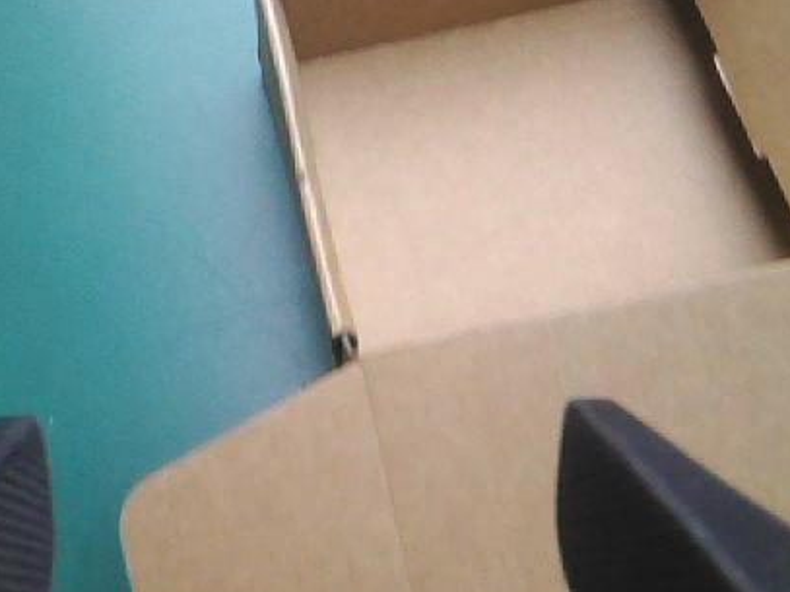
Determine if the end effector, advanced 60 cm along its pointing direction, would still be short of the brown cardboard box at [548, 218]. Answer yes or no.
no
Relative to my fingertips, how far to the side is the brown cardboard box at [548, 218]? Reply in plain English.
The left/right displacement of the brown cardboard box at [548, 218] relative to the tool tip is 12.5 cm to the right.
